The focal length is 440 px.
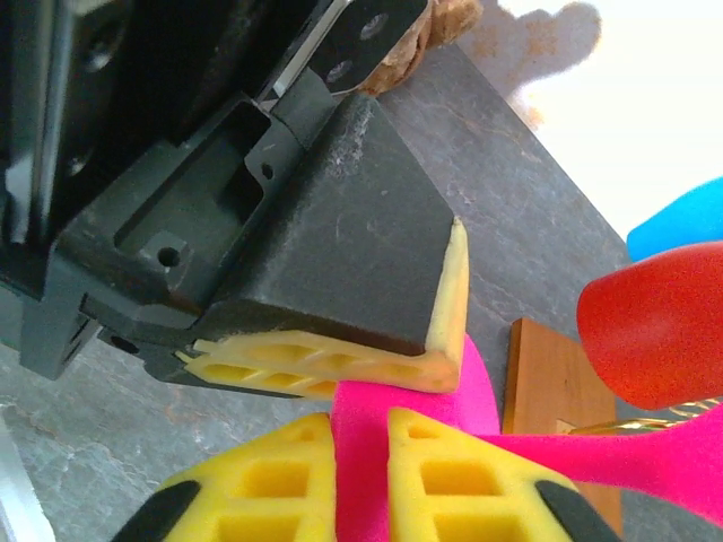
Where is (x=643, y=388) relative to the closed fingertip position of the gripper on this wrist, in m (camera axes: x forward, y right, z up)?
(0.145, 0.151, -0.031)

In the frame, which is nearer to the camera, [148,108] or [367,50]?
[148,108]

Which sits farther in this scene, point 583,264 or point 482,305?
point 583,264

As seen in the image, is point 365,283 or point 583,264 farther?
point 583,264

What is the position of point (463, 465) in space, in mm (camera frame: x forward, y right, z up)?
(71, 16, -32)

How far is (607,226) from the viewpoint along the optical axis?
639mm

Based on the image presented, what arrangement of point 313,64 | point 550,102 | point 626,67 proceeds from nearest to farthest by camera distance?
point 313,64 < point 626,67 < point 550,102

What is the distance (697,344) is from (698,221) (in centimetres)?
13.2

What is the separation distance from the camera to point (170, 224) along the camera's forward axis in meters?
0.07

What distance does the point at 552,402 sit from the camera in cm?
42.7

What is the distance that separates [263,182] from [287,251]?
1.7cm

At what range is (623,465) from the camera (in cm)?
7.8

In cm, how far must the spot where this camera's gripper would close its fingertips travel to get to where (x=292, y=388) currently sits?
1.9

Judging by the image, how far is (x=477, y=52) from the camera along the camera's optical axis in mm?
704

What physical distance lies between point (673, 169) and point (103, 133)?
670mm

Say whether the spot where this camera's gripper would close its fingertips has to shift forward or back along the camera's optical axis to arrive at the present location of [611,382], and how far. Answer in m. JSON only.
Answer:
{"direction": "forward", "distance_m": 0.154}

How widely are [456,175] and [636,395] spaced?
37.5 cm

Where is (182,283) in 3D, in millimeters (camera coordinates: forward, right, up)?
(61, -26, -2)

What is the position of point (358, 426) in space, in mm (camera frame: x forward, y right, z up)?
(89, -2, -32)

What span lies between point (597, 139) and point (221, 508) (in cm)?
69.0

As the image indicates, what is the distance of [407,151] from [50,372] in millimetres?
89

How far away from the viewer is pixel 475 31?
0.69 metres

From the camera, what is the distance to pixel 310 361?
0.08 meters

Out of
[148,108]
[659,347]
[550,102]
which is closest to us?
[148,108]

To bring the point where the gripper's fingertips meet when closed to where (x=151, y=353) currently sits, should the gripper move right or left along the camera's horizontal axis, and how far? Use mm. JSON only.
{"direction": "left", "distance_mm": 40}

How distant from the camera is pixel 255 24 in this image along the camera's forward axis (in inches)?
2.57

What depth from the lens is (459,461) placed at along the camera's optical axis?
0.232ft
